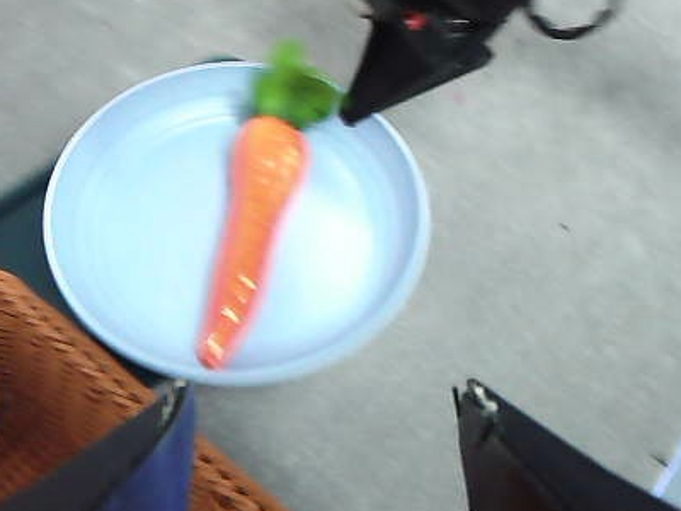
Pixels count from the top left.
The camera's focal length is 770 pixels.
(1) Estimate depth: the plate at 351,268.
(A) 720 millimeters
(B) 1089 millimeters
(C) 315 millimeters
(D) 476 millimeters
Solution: (D)
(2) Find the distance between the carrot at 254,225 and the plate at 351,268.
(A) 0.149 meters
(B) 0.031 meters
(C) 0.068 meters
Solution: (C)
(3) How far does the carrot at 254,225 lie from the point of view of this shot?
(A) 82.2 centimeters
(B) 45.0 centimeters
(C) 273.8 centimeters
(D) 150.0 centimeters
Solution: (B)
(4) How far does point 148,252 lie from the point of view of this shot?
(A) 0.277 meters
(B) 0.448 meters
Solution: (B)
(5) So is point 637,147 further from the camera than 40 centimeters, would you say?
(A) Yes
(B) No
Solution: (A)
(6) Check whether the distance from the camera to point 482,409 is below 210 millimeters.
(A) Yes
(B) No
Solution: (A)
